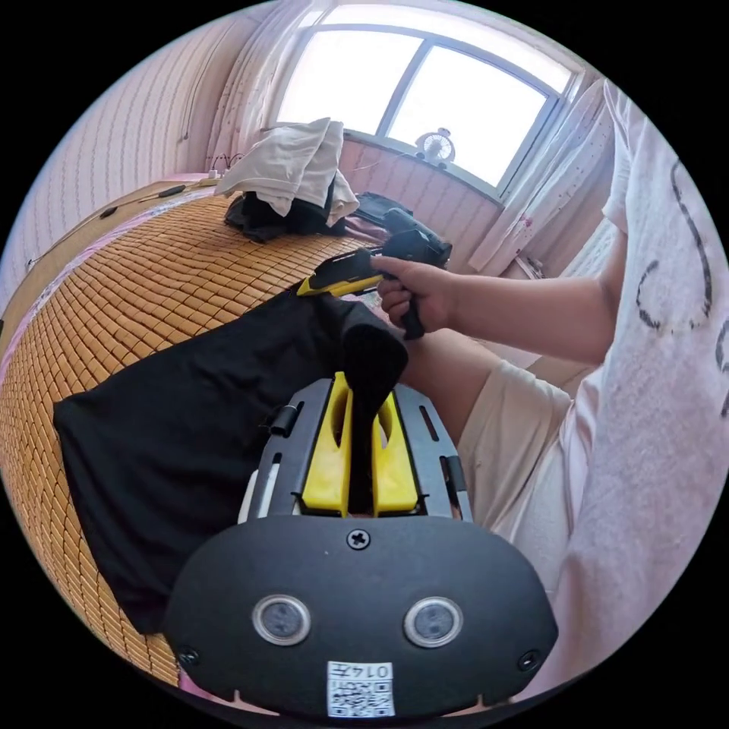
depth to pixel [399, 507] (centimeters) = 5.9
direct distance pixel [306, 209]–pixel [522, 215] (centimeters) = 161.0
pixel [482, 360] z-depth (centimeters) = 26.5
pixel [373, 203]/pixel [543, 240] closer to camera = pixel [373, 203]
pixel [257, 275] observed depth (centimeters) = 41.3
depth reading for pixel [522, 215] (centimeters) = 110.0
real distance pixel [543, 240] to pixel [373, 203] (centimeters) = 147.7
